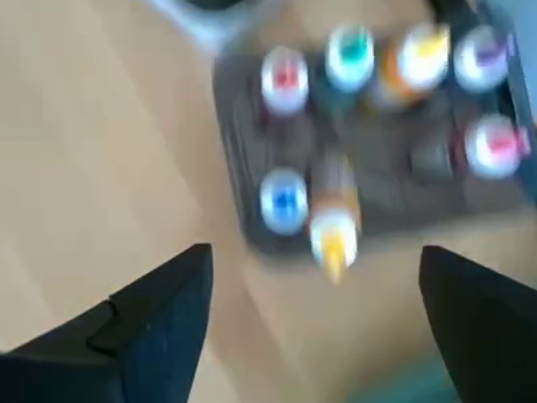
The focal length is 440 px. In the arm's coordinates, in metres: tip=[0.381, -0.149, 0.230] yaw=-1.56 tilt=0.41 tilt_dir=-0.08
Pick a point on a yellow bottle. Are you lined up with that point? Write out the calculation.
Yellow bottle: at (335, 225)
Where the gripper would land: (287, 234)
Error right in the picture: about 0.028 m
Error up in the picture: about 0.005 m
Picture right, in the arm's axes = (cos(yaw), sin(yaw)) = (cos(-1.56), sin(-1.56)) = (0.011, -1.000)
Picture up, in the arm's axes = (-sin(yaw), cos(yaw)) = (1.000, 0.011)
Move = error right * picture right + error up * picture up = 0.028 * (0.011, -1.000) + 0.005 * (1.000, 0.011) = (0.005, -0.028) m
Target = tip + move = (0.381, -0.149) + (0.005, -0.028) = (0.386, -0.177) m
Length of the move = sqrt(0.005^2 + (-0.028)^2) = 0.028 m
Lined up (within 0.02 m)? 0.028 >= 0.02, so no
